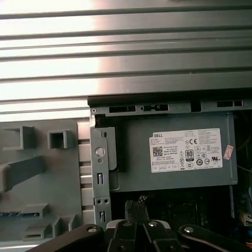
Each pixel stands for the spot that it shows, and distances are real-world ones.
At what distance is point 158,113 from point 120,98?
42 millimetres

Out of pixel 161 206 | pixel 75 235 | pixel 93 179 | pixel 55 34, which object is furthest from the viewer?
pixel 55 34

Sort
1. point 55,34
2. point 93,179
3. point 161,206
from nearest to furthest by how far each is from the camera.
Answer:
1. point 93,179
2. point 161,206
3. point 55,34

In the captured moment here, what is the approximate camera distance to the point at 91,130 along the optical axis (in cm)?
20.7

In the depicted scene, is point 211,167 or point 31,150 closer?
point 211,167

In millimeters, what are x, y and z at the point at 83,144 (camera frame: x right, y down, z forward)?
(-78, 33, 376)

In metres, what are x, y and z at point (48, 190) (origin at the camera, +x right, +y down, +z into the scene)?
(-0.138, 0.115, 0.363)

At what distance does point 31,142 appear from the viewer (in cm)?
35.6

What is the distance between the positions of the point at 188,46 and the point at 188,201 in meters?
0.279

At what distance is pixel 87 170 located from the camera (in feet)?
1.225

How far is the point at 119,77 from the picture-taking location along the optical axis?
382 millimetres

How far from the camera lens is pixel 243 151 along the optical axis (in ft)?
1.198

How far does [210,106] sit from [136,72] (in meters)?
0.197

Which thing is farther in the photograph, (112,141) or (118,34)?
(118,34)

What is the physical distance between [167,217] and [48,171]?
22.3cm

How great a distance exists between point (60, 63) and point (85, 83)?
60 millimetres

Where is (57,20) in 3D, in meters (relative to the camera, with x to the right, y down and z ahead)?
(-0.127, -0.195, 0.382)

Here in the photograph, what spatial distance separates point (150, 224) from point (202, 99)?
14.5 cm

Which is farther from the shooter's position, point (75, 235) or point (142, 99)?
point (142, 99)

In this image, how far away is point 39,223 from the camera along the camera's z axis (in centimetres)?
35.9

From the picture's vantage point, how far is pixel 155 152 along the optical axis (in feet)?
0.727

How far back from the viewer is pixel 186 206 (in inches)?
14.06

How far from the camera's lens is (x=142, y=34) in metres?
0.387
